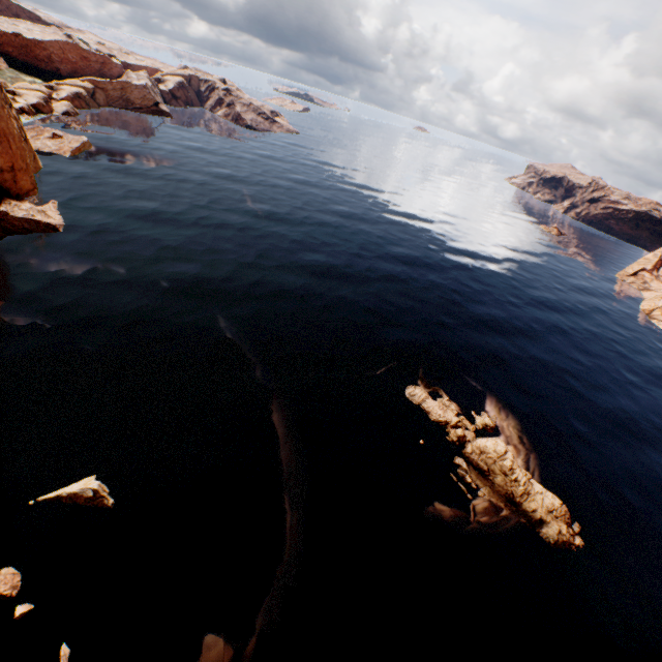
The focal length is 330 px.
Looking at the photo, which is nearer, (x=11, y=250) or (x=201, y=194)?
(x=11, y=250)

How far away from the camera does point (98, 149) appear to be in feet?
219

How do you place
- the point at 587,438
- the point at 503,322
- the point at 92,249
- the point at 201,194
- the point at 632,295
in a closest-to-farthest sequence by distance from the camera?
the point at 587,438
the point at 92,249
the point at 503,322
the point at 201,194
the point at 632,295

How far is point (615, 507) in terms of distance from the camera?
29.5m

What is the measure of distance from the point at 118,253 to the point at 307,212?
37.9 m

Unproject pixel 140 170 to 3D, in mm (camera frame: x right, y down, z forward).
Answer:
(-36630, -30872, 63531)

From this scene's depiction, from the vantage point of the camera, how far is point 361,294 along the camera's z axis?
157 ft

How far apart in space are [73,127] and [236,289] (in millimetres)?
68407

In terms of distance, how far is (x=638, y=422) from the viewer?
4012 centimetres

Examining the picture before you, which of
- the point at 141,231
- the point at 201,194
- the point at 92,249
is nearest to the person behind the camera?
the point at 92,249

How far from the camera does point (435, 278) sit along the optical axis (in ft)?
191

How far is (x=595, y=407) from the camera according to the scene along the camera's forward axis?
4047cm

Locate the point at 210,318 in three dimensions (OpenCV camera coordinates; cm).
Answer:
(-1303, -140, 3578)

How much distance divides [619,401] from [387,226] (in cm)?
5150

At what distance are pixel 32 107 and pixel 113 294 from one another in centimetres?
7376

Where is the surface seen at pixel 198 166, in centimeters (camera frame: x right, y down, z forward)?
(-2969, -3685, 7394)

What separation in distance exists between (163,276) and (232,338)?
13188 millimetres

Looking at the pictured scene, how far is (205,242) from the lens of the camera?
48.2 metres

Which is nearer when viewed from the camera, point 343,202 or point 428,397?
point 428,397

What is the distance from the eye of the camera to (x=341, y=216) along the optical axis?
7138 centimetres

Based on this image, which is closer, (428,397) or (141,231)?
(428,397)

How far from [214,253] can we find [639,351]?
70.6m

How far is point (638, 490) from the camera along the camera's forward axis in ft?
104
